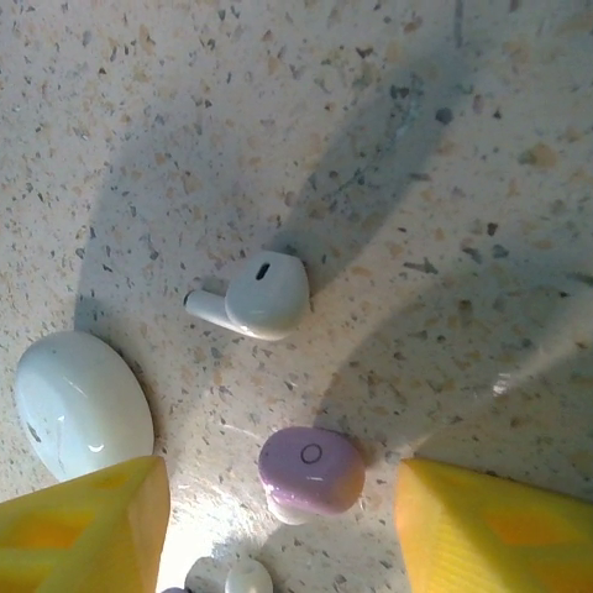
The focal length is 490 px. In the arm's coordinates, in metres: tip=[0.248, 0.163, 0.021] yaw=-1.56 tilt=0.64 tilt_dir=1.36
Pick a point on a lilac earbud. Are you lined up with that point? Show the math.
Lilac earbud: at (310, 470)
Going straight down, the gripper lands at: (282, 481)
Offset right in the picture ≈ 0.006 m
Offset up in the picture ≈ 0.004 m
Picture right, in the arm's axes = (cos(yaw), sin(yaw)) = (cos(-1.56), sin(-1.56)) = (0.011, -1.000)
Picture up, in the arm's axes = (-sin(yaw), cos(yaw)) = (1.000, 0.011)
Move = offset right · picture right + offset up · picture up = 0.006 · (0.011, -1.000) + 0.004 · (1.000, 0.011) = (0.004, -0.006) m
Goal = tip + move = (0.248, 0.163) + (0.004, -0.006) = (0.252, 0.157) m
Length of the move = √(0.004² + (-0.006)²) = 0.007 m
Lined up (within 0.02 m)? 0.007 < 0.02, so yes
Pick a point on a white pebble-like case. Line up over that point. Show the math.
White pebble-like case: at (82, 400)
Going straight down, the gripper lands at: (282, 481)
Offset right in the picture ≈ -0.059 m
Offset up in the picture ≈ 0.000 m
Picture right, in the arm's axes = (cos(yaw), sin(yaw)) = (cos(-1.56), sin(-1.56)) = (0.011, -1.000)
Picture up, in the arm's axes = (-sin(yaw), cos(yaw)) = (1.000, 0.011)
Move = offset right · picture right + offset up · picture up = -0.059 · (0.011, -1.000) + 0.000 · (1.000, 0.011) = (-0.001, 0.059) m
Goal = tip + move = (0.248, 0.163) + (-0.001, 0.059) = (0.247, 0.222) m
Length of the move = √((-0.001)² + 0.059²) = 0.059 m
Lined up before the move (within 0.02 m)? 0.059 ≥ 0.02, so no
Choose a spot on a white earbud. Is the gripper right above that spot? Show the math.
White earbud: at (253, 295)
Going straight down, the gripper lands at: (282, 481)
Offset right in the picture ≈ -0.007 m
Offset up in the picture ≈ 0.036 m
Picture right, in the arm's axes = (cos(yaw), sin(yaw)) = (cos(-1.56), sin(-1.56)) = (0.011, -1.000)
Picture up, in the arm's axes = (-sin(yaw), cos(yaw)) = (1.000, 0.011)
Move = offset right · picture right + offset up · picture up = -0.007 · (0.011, -1.000) + 0.036 · (1.000, 0.011) = (0.036, 0.007) m
Goal = tip + move = (0.248, 0.163) + (0.036, 0.007) = (0.284, 0.170) m
Length of the move = √(0.036² + 0.007²) = 0.037 m
Lined up (within 0.02 m)? 0.037 ≥ 0.02, so no
